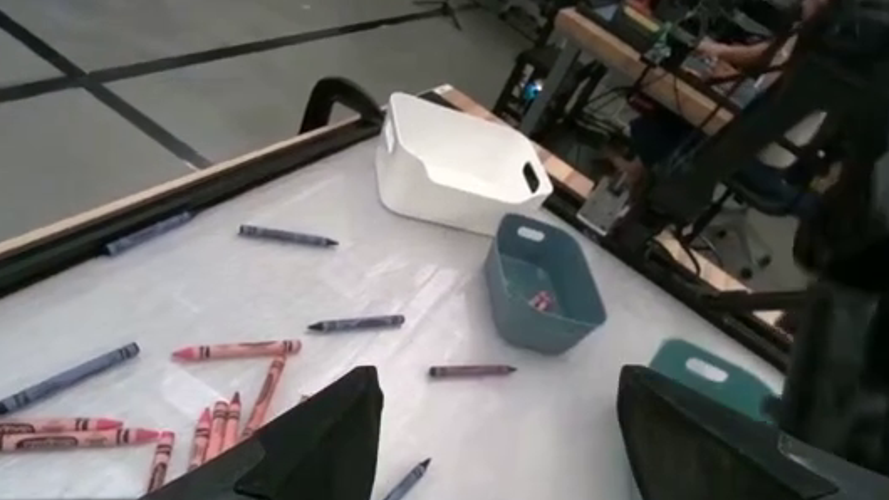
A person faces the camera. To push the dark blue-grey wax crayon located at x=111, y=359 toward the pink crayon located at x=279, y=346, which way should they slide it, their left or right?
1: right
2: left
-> 2
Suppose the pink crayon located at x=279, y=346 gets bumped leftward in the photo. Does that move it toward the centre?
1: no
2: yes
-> 1
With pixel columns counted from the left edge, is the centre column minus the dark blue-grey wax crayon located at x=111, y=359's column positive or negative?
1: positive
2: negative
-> 1
